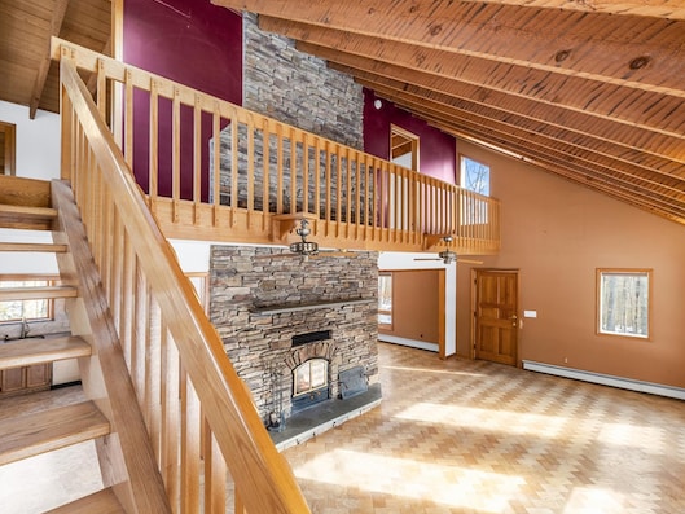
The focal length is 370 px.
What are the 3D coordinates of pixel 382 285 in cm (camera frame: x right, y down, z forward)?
(110, 78, 1037)

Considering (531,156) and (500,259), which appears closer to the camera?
(531,156)

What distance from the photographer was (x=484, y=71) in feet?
7.02

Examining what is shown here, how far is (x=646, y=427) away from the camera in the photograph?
515cm

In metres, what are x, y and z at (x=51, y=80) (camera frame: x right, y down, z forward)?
(-4.26, -2.57, 5.24)

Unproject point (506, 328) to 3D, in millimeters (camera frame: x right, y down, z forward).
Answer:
(3405, 1476, 7883)

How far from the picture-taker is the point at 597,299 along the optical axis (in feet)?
22.3

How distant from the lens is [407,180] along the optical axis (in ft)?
16.4

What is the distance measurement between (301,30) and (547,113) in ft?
8.85

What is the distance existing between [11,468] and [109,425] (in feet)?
13.7

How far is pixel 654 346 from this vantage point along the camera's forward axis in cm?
632

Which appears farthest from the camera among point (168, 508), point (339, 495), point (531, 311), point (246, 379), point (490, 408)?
point (531, 311)

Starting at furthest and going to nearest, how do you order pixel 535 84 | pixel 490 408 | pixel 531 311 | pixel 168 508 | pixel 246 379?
1. pixel 531 311
2. pixel 490 408
3. pixel 246 379
4. pixel 535 84
5. pixel 168 508

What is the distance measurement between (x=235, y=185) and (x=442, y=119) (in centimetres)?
391

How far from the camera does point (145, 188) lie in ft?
11.7

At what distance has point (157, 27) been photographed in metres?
3.64

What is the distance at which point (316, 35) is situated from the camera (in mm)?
3629

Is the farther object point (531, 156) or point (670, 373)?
point (670, 373)

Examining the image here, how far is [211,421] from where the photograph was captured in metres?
0.86

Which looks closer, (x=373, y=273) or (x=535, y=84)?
(x=535, y=84)

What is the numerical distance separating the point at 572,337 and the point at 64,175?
7916 mm

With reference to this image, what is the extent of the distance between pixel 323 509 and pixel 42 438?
2.89m

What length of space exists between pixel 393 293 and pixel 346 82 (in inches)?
227
